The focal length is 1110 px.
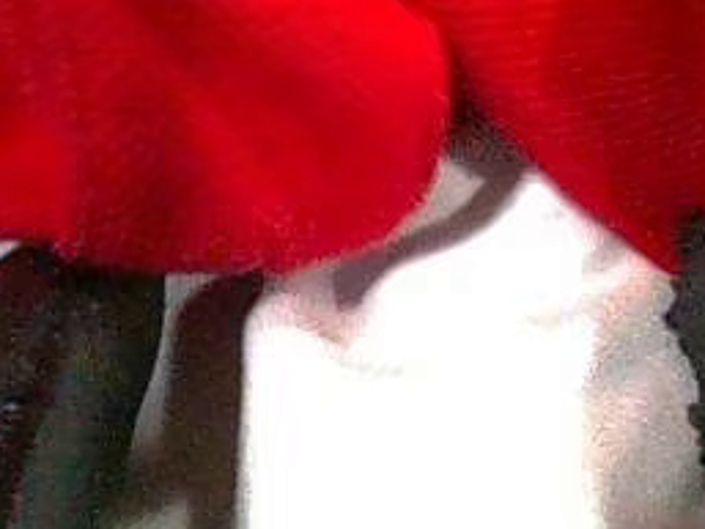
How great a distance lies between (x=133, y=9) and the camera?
78 millimetres

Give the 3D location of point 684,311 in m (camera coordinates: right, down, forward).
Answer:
(0.029, 0.004, 0.097)

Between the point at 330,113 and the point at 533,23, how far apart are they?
0.03 metres

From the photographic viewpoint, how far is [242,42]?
0.08m

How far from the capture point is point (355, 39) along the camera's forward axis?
8.9cm

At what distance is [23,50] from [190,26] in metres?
0.01

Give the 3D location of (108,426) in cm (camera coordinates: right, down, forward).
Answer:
(-1.8, 1.2, 8.2)

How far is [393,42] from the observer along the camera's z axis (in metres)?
0.09

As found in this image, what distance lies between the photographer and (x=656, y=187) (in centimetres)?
10.5

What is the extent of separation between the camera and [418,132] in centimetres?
9.4

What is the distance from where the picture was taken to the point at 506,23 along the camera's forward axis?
0.337 feet

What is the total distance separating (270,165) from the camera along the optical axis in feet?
0.29

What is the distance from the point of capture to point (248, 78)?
0.08m

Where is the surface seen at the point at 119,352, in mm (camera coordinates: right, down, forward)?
(-18, 7, 85)
